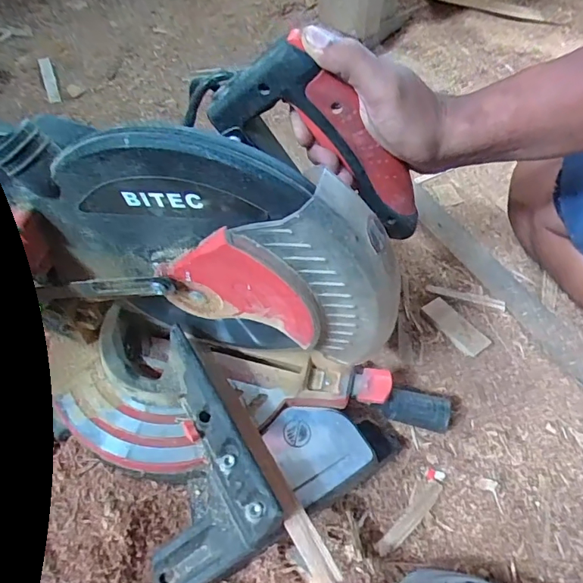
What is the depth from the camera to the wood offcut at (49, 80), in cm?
87.1
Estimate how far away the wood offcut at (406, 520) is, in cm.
49.4
